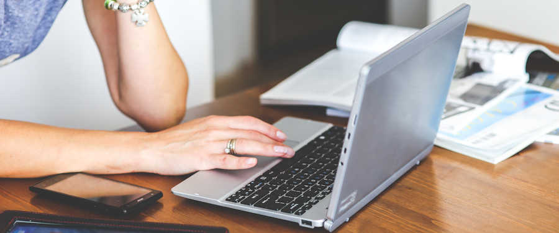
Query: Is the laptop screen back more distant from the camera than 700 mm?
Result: yes
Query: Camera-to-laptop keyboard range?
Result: roughly 949 mm
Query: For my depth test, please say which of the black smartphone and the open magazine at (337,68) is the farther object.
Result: the open magazine
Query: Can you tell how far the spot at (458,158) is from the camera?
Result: roughly 1017 mm
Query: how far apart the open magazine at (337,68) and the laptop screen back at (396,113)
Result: roughly 434 mm
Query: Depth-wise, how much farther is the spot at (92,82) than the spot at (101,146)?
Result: roughly 744 mm
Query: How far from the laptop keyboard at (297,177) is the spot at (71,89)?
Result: roughly 869 mm
